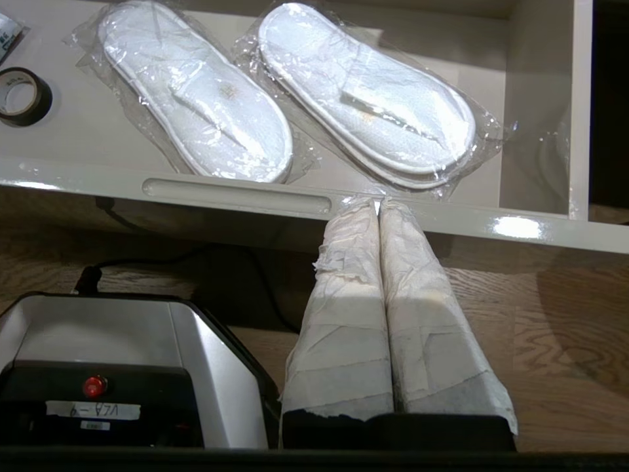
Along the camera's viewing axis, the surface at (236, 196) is 0.272 metres out.
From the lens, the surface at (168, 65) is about 0.472 metres away.
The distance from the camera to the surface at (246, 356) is 0.598 metres.
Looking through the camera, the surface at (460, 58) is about 0.490 metres away.
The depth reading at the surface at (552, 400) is 0.777 metres.
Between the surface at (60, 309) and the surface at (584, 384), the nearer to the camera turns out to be the surface at (60, 309).
